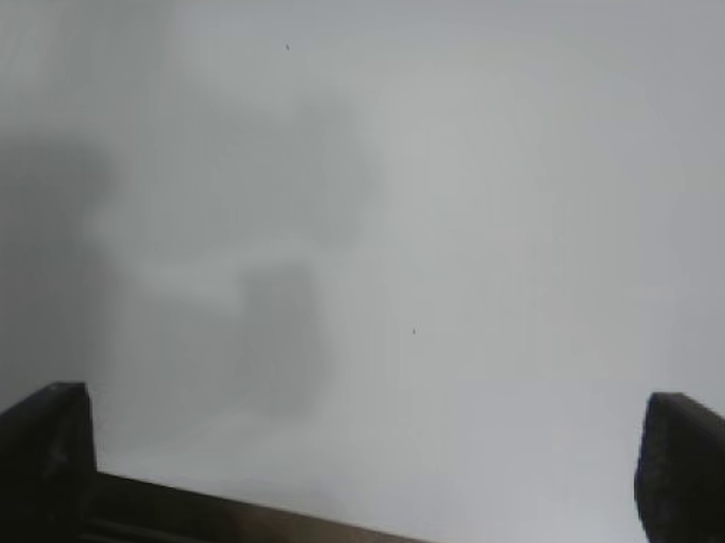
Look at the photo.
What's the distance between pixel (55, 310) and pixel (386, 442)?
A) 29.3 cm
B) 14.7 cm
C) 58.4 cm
B
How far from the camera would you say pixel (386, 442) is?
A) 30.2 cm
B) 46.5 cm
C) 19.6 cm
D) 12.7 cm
A
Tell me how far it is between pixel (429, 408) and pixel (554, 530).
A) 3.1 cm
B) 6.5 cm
B
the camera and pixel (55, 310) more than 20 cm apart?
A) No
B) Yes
B
